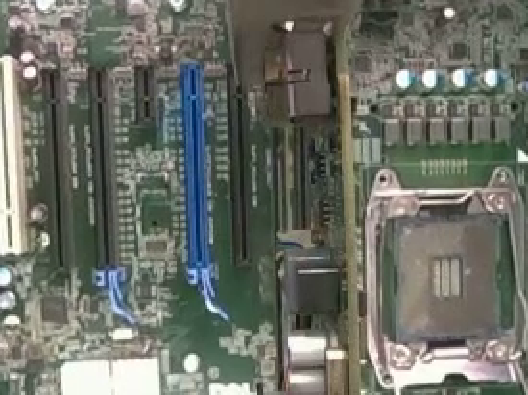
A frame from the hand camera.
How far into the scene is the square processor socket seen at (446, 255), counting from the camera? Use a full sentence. From where the picture was taken, the square processor socket seen at (446, 255) is about 35.4 centimetres away.
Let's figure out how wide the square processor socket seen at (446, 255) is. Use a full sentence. From the image, the width of the square processor socket seen at (446, 255) is estimated at 5.0 centimetres.
